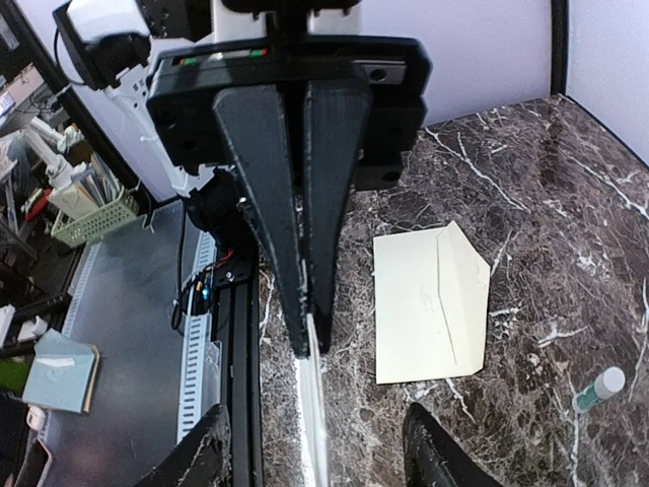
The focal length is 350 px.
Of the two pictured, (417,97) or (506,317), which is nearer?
(417,97)

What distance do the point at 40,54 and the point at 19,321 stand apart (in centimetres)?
67.6

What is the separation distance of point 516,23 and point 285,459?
84.7 cm

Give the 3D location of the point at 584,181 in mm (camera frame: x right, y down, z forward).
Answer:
(436, -102, 440)

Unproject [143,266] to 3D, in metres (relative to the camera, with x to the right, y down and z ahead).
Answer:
(-0.349, 0.044, 0.650)

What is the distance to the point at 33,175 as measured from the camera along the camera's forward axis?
2.454 meters

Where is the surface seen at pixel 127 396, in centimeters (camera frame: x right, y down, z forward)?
(-29.7, 24.0, 46.1)

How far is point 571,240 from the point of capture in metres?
0.392

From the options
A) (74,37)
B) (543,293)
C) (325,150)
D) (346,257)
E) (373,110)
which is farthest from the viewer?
(346,257)

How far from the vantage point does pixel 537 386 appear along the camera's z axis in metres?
0.304

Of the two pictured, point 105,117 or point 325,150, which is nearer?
point 325,150

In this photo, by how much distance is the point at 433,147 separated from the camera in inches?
23.61

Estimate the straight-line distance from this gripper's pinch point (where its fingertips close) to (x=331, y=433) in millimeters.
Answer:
303

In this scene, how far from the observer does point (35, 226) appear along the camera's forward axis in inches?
108.32

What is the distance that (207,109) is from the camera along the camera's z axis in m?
0.101

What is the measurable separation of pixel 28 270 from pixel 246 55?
369.3cm

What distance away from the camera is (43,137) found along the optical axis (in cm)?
94.6

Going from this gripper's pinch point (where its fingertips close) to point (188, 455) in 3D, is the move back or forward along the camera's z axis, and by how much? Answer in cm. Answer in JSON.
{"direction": "back", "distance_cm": 2.8}

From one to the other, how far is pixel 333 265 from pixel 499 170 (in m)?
0.532

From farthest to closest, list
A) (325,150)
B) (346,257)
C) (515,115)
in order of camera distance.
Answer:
(515,115), (346,257), (325,150)

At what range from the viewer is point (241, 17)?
0.097 meters

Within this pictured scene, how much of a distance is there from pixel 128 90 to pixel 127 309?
40.6cm

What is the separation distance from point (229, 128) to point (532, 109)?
731 millimetres

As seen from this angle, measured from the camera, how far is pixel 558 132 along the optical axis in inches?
20.58

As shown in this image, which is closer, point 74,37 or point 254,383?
point 74,37

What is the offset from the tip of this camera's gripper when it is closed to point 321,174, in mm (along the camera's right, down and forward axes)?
(2, -71, 0)

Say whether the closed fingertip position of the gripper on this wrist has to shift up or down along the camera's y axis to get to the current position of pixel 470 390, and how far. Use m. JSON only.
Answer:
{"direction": "down", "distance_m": 0.107}
